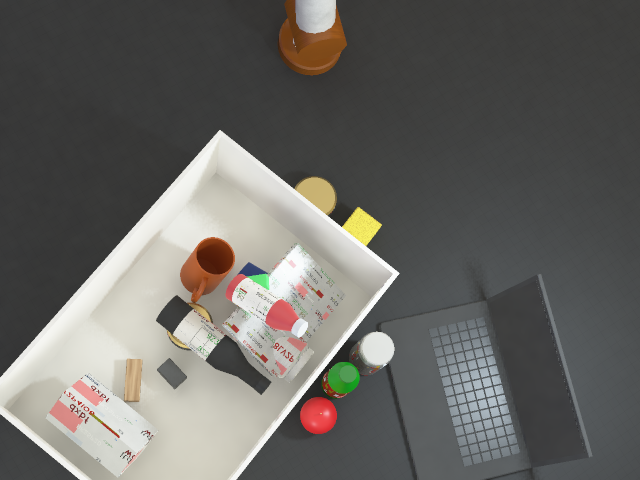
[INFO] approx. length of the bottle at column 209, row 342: 23 cm
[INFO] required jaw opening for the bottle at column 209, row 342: 6 cm
